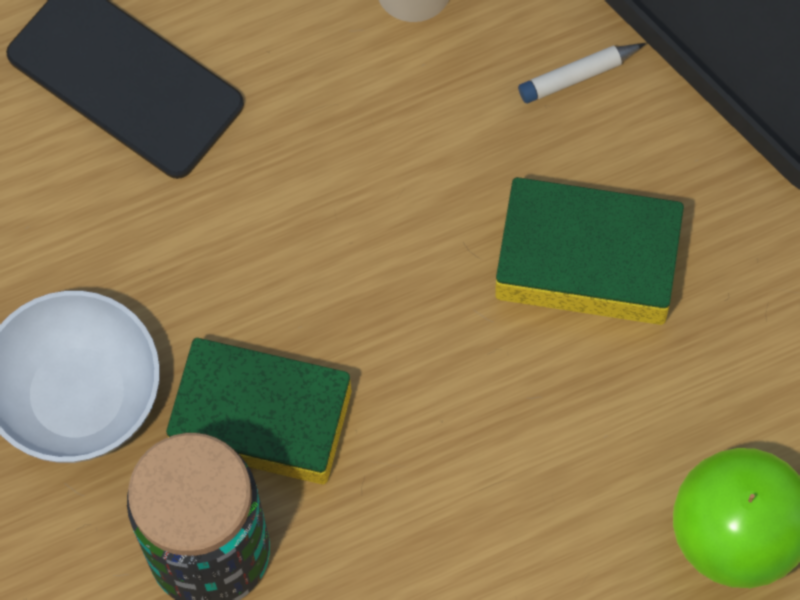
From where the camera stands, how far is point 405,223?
5.449 feet

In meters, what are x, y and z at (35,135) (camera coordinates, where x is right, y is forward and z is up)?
(-0.235, 1.686, 0.106)

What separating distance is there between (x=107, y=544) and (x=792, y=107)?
517 millimetres

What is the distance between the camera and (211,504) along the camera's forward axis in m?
1.460

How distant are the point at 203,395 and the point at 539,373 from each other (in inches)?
8.25

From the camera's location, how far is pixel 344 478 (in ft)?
5.263

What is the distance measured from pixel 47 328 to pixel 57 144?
0.132 meters

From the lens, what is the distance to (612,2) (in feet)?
5.585

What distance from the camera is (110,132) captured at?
1.679 metres

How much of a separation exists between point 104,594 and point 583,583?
0.951 ft

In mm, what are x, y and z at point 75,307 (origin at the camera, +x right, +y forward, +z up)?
(-201, 1618, -5)

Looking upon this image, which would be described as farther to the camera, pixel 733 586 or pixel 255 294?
pixel 255 294

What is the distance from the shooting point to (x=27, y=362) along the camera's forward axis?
162.4 centimetres

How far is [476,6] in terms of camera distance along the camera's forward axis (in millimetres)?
1712

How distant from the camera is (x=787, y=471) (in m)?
1.534

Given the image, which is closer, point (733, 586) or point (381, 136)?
point (733, 586)

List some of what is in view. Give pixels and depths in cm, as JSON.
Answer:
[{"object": "sponge", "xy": [263, 408], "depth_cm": 158.6}, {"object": "bowl", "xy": [74, 376], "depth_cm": 162.5}]
